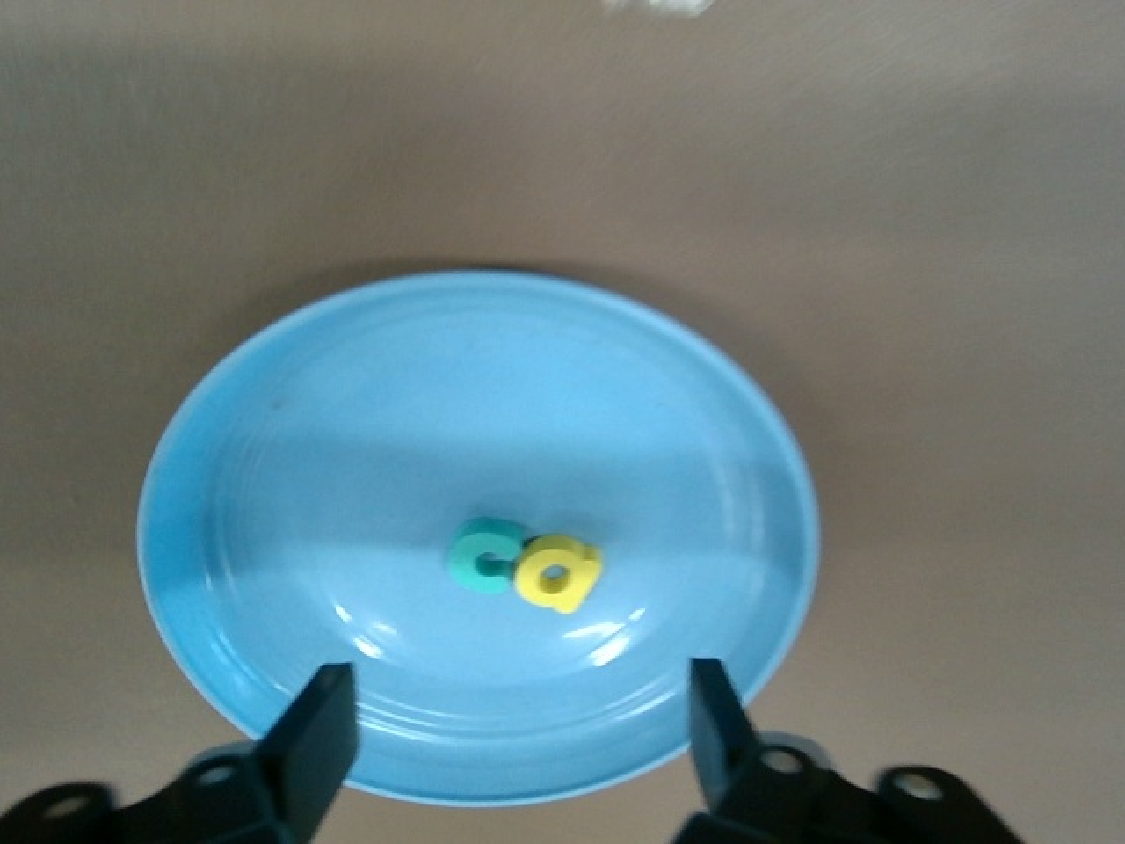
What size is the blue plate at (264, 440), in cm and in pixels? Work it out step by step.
Physical span ~ 19.2 cm
Edge pixels: (137, 538), (818, 538)
Span in pixels = 818 - 137 = 681 px
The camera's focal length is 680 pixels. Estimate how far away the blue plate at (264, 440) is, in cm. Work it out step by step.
Distance = focal length * physical span / span in pixels = 680 * 19.2 / 681 = 19.2 cm
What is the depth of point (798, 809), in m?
0.098
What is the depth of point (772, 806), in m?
0.098
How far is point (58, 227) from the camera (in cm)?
17.0
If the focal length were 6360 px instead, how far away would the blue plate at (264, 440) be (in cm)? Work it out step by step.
Distance = focal length * physical span / span in pixels = 6360 * 19.2 / 681 = 179.3 cm
